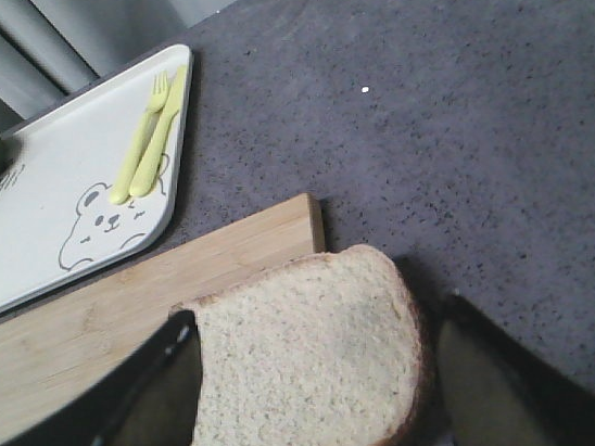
i need the depth for the point at x=590, y=188
a) 26 cm b) 12 cm c) 6 cm

a) 26 cm

So how far away from us is the point at x=276, y=79 in this picture?
a) 45 cm b) 26 cm c) 9 cm d) 15 cm

a) 45 cm

How much more depth does the point at x=220, y=29 have than the point at x=368, y=96?
a) 18 cm b) 9 cm

a) 18 cm

Find the depth of the point at x=263, y=203.
a) 61 cm b) 37 cm

b) 37 cm

